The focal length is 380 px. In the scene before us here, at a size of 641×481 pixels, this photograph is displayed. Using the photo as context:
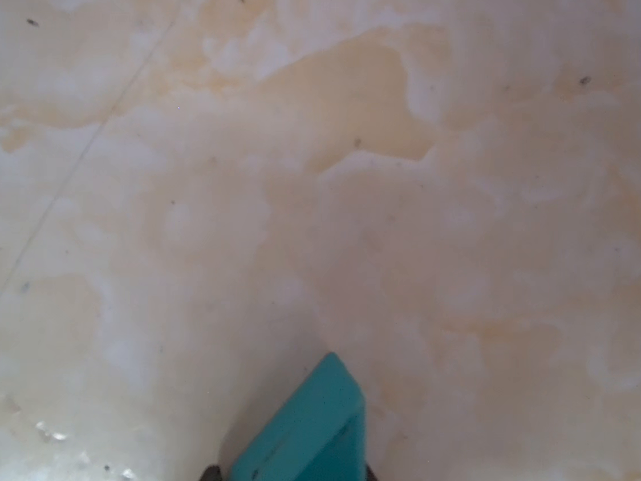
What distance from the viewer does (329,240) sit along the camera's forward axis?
0.318 feet

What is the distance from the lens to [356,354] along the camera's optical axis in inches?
3.87

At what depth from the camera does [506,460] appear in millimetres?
105

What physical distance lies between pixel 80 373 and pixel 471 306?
10.0 centimetres

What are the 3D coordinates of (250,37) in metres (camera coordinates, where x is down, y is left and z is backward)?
(-0.044, 0.017, -0.094)

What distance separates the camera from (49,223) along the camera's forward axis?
0.09 metres

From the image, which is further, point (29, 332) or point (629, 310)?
point (629, 310)

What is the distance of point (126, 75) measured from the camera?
0.291ft

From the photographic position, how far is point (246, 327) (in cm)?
9.3

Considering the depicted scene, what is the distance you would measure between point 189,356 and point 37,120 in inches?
2.49

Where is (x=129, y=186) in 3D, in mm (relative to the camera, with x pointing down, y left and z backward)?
(-12, 46, -89)

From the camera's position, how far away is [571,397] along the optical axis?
0.356 feet

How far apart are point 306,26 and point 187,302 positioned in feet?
0.22

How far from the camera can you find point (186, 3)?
0.09 metres

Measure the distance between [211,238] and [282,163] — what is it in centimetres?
2.4

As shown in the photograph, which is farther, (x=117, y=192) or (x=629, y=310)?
(x=629, y=310)

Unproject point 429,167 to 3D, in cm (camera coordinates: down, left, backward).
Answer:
(-1.6, -2.6, -10.1)

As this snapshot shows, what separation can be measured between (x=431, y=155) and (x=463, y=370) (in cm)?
5.2

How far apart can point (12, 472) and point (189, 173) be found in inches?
3.24

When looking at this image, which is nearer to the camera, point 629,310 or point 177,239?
point 177,239

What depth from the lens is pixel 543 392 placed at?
107mm
